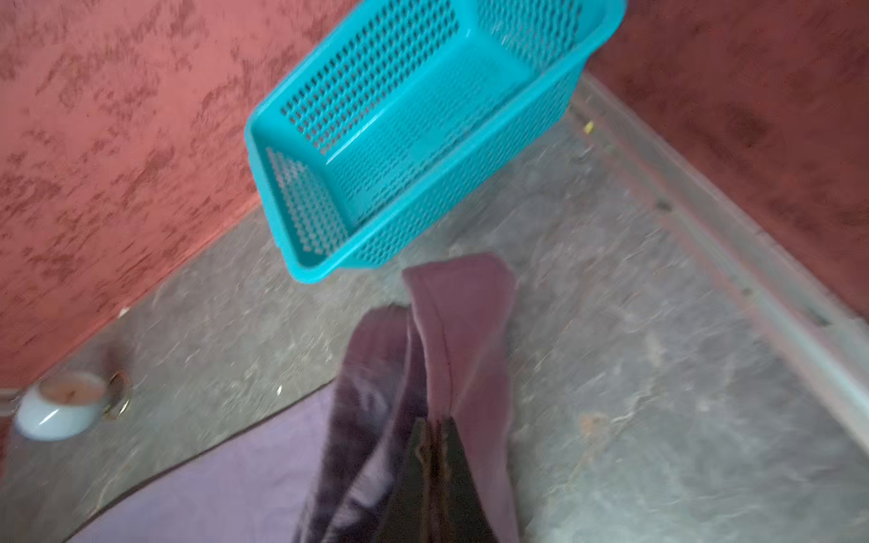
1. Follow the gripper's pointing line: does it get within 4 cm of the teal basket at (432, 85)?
No
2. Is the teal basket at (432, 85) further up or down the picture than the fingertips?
In the picture, the teal basket at (432, 85) appears further up.
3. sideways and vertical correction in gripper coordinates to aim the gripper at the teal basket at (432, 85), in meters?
Shift 0.010 m right and 0.103 m up.
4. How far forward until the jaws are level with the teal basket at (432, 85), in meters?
Looks like 0.418 m.
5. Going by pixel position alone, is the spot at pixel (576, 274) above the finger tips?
Yes.
